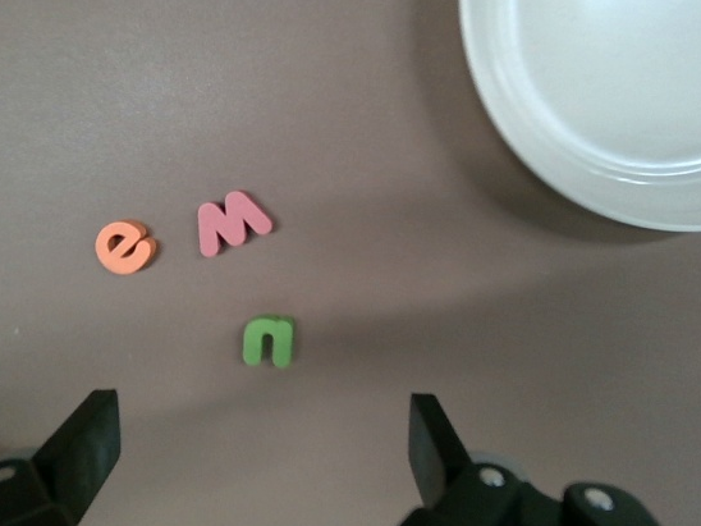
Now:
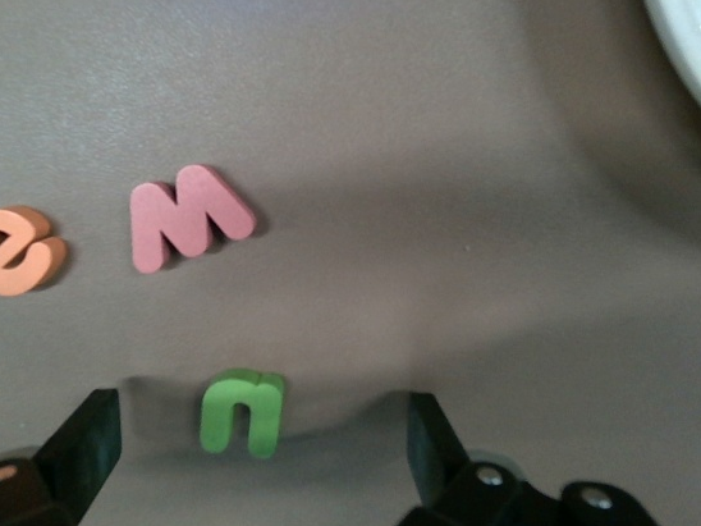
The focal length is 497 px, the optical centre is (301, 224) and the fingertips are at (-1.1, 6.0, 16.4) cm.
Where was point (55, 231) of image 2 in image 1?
[149, 233]
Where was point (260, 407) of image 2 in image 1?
[279, 336]
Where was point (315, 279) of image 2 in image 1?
[309, 257]
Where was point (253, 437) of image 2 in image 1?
[275, 354]
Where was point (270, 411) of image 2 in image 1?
[285, 338]
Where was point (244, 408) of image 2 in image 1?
[269, 337]
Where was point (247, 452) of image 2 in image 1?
[272, 365]
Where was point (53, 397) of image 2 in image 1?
[150, 338]
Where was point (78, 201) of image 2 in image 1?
[163, 214]
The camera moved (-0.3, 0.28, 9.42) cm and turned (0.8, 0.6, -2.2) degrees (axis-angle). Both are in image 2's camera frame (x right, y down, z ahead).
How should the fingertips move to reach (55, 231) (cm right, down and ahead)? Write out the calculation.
Same point in image 1: (149, 233)
Lens distortion: small
Without the rotation = (149, 233) rotated by (-0.8, -0.6, 2.2) degrees = (143, 234)
Parallax in x = 143 - 55 = 88 px
Pixels from centre = 143 - 301 = -158 px
Depth = (focal length * move right - pixels from centre * move ahead) / parallax = (497 * (-0.3) - (-158) * 9.42) / 88 = (-149.1 - (-1488.36)) / 88 = 1339.26 / 88 = 15.2 cm
Right of the camera = (x - centre x) * depth / focal length = (55 - 301) * 15.2 / 497 = -7.5 cm
Down from the camera = (y - centre y) * depth / focal length = (231 - 224) * 15.2 / 497 = 0.2 cm
Offset = (right, down, depth) - fingertips = (-7.5, 0.2, 15.2) - (-1.1, 6.0, 16.4) = (-6.4, -5.8, -1.2) cm
Between the fingers? no
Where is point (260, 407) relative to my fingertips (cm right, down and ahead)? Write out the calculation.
Same point in image 1: (279, 336)
Lens distortion: small
Without the rotation = (279, 336) rotated by (-0.8, -0.6, 2.2) degrees = (269, 342)
Parallax in y = 342 - 407 = -65 px
Pixels from centre = 342 - 224 = 118 px
Depth = (focal length * move down - pixels from centre * move ahead) / parallax = (497 * 0.28 - 118 * 9.42) / (-65) = (139.16 - 1111.56) / (-65) = -972.4 / (-65) = 15.0 cm
Right of the camera = (x - centre x) * depth / focal length = (260 - 301) * 15.0 / 497 = -1.2 cm
Down from the camera = (y - centre y) * depth / focal length = (407 - 224) * 15.0 / 497 = 5.5 cm
Offset = (right, down, depth) - fingertips = (-1.2, 5.5, 15.0) - (-1.1, 6.0, 16.4) = (-0.1, -0.5, -1.4) cm
Between the fingers? yes
